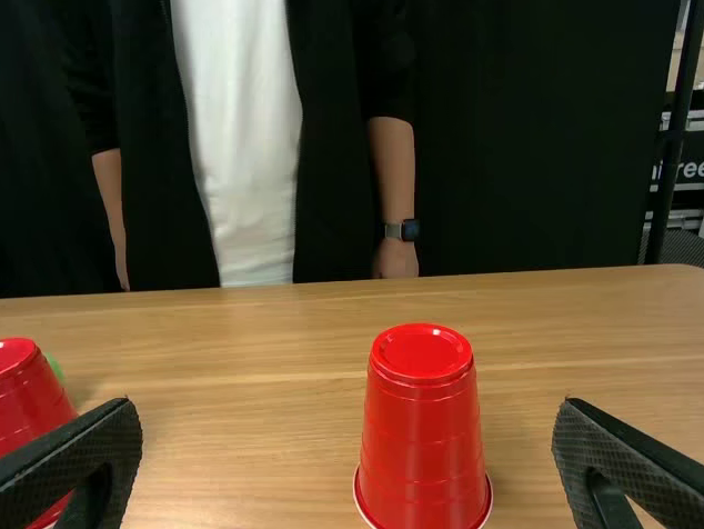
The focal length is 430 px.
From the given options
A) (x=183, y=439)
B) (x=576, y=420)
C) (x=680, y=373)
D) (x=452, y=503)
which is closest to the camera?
(x=576, y=420)

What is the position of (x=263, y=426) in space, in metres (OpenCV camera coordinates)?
(-0.077, 0.141, 0.373)

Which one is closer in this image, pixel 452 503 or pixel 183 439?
pixel 452 503

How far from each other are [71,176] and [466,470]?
0.763m

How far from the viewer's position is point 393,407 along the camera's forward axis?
0.821ft

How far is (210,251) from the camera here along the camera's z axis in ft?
2.151

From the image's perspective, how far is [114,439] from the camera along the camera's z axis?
8.5cm

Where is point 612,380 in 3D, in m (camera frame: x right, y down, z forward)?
(0.241, 0.107, 0.398)

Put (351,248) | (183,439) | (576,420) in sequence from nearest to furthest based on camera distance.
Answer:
(576,420), (183,439), (351,248)

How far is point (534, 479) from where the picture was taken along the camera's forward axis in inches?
12.02

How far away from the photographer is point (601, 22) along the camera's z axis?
2.577 ft

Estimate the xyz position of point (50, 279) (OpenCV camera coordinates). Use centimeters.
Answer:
(-55.3, 2.8, 77.4)

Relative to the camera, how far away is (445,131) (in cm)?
81.1

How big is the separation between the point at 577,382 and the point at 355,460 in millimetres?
221

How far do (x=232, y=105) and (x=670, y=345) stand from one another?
592mm

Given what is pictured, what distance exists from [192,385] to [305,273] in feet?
0.914

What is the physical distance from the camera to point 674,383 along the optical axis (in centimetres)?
38.9

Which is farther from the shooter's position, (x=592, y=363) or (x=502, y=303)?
(x=502, y=303)

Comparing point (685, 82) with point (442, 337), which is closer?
point (442, 337)

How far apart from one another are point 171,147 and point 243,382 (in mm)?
360

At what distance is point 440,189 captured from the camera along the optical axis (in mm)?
845

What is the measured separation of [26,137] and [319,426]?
27.20 inches

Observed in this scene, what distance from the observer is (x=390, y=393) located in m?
0.250
